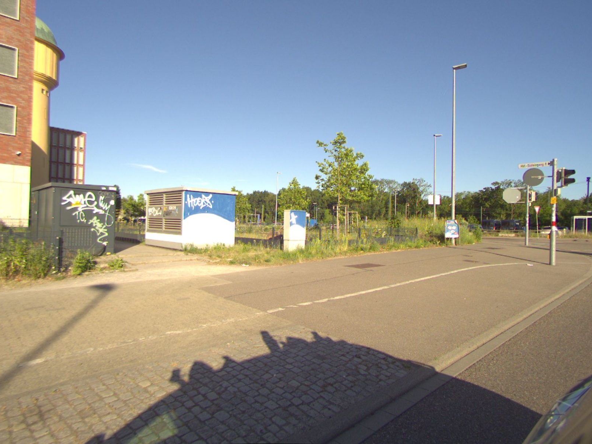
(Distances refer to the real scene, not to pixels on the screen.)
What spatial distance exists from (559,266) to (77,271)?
13.2 m

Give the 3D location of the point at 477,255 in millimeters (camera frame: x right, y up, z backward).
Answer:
(6341, -1123, -13363)

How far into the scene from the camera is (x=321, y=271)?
8929 millimetres

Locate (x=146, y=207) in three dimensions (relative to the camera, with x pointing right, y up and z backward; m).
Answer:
(-5.43, 0.52, -12.97)

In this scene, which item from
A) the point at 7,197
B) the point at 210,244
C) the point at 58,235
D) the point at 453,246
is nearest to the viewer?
the point at 58,235

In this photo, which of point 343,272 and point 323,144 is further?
point 323,144

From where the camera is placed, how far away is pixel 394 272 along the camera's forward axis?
30.1 ft

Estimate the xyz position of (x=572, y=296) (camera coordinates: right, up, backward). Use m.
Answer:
(5.40, -1.39, -7.57)

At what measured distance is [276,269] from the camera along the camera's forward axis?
9039 millimetres

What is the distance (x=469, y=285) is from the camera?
8116 millimetres

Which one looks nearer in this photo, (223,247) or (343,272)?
(343,272)

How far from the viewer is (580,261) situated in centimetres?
1326

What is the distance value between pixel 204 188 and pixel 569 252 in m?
15.5

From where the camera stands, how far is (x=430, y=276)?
29.1ft

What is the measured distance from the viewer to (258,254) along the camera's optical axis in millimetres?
10714

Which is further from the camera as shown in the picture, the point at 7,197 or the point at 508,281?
the point at 7,197

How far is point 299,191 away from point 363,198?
10824mm

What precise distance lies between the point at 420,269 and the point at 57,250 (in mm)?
8606

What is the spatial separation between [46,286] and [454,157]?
18.0 meters

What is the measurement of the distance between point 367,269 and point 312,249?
10.3ft

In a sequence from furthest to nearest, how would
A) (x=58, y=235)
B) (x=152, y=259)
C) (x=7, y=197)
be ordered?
(x=7, y=197), (x=152, y=259), (x=58, y=235)

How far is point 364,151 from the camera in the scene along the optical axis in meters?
18.6

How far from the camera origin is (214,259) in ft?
32.9
